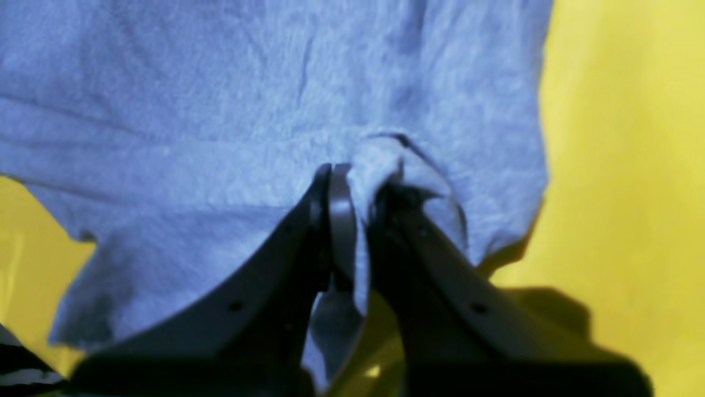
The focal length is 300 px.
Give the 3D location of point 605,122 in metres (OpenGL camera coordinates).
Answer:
(0.138, 0.042, -0.164)

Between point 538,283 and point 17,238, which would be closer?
point 538,283

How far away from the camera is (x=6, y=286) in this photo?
0.232 m

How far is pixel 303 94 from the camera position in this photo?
6.81 inches

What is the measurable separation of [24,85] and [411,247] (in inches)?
11.62

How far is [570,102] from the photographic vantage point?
0.169 meters

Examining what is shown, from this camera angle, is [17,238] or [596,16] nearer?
[596,16]

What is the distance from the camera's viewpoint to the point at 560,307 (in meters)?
0.156

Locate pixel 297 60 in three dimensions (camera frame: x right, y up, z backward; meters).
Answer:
(-0.033, 0.081, -0.176)

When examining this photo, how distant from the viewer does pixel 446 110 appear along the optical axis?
0.506 ft

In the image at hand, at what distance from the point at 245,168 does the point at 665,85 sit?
23.4 cm

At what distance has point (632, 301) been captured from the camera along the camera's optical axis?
151 mm

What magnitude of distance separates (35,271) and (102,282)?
0.379 feet

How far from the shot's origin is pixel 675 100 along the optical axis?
15.9 centimetres

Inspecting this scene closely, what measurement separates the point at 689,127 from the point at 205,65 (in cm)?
27.5

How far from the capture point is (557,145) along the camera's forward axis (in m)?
0.167

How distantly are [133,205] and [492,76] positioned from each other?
214 mm

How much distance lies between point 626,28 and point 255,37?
214mm

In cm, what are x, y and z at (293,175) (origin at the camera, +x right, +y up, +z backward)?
(-3.3, 1.3, -16.4)

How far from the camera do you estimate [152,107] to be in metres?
0.192

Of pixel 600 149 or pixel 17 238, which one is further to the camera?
pixel 17 238
